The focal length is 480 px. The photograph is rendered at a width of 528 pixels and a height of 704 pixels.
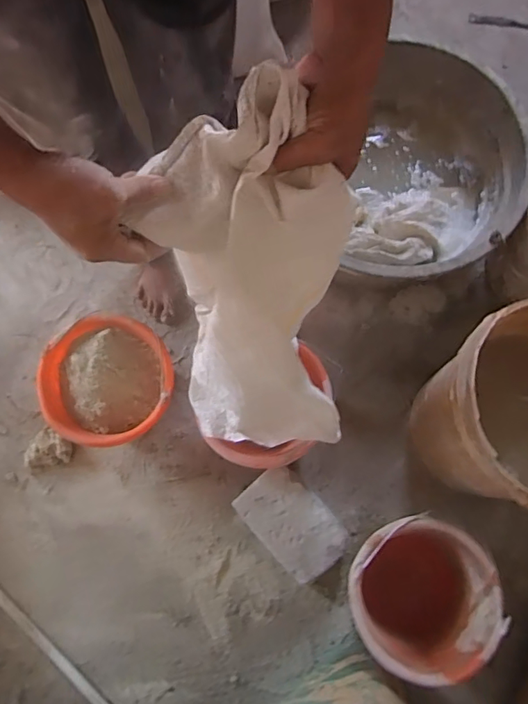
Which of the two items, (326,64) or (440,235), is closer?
(326,64)

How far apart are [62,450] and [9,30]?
694 mm

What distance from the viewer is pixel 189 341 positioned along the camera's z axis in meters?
1.000

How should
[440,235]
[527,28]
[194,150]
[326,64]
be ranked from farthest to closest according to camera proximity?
[527,28]
[440,235]
[194,150]
[326,64]

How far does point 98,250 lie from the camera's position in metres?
0.397

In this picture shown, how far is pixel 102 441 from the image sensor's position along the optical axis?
0.853 metres

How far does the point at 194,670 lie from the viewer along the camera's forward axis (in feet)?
2.753

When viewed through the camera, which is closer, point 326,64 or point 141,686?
point 326,64

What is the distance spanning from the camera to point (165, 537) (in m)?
0.909

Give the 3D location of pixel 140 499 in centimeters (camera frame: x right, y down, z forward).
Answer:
(-23.6, 28.3, 92.7)

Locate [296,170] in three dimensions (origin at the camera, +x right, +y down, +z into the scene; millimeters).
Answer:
(27, -154, 409)

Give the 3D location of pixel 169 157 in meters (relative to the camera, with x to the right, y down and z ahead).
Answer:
(-0.082, -0.168, 0.417)

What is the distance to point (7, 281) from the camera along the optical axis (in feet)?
3.383

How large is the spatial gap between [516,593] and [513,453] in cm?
29.8

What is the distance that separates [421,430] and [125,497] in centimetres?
57.4

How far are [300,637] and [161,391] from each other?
49.3 cm

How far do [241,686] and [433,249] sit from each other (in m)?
0.858

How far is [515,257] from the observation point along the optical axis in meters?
0.891

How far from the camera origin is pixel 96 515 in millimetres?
917

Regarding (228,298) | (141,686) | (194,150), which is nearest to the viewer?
(194,150)

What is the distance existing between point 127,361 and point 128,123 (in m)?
0.398

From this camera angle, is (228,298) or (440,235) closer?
(228,298)

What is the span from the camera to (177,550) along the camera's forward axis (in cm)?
90.1
